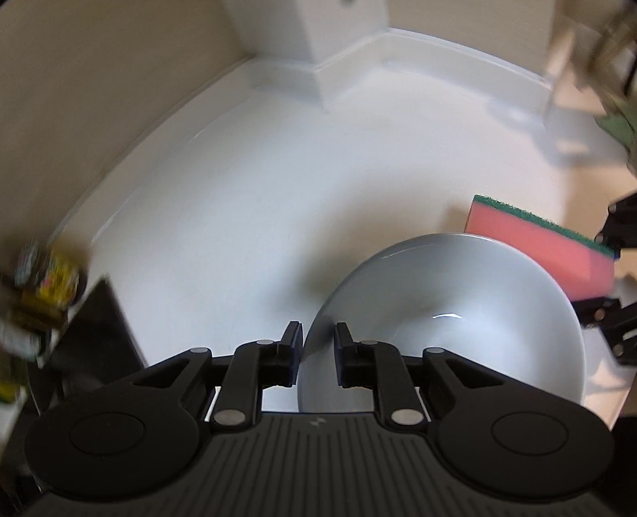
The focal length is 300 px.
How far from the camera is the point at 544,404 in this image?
5.2 centimetres

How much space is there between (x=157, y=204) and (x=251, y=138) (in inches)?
5.78

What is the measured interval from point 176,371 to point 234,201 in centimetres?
25.7

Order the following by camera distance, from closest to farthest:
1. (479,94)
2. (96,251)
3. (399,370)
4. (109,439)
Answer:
(109,439) → (399,370) → (479,94) → (96,251)

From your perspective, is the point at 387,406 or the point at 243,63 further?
the point at 243,63

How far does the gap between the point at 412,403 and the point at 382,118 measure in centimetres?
32.9

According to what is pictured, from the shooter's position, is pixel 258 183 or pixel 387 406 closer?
pixel 387 406

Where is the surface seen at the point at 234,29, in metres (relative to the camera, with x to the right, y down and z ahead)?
(-0.123, -0.334, 0.334)

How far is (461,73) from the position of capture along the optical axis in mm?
304

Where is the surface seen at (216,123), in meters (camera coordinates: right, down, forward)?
(-0.151, -0.199, 0.397)

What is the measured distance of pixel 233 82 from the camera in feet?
1.256

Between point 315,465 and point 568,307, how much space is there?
15.2cm

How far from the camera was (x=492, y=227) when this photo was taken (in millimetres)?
156

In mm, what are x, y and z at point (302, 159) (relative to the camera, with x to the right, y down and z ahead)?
(-17, -108, 317)

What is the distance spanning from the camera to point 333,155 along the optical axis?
12.18 inches

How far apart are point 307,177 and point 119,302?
257 millimetres

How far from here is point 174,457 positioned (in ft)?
0.145

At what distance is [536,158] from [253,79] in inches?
15.86

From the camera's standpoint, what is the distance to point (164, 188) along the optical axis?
0.358m

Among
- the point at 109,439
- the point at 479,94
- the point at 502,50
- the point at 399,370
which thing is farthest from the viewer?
the point at 479,94

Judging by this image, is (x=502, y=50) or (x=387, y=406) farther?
(x=502, y=50)

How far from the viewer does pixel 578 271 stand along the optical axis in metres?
0.129

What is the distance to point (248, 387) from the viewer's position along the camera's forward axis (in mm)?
71
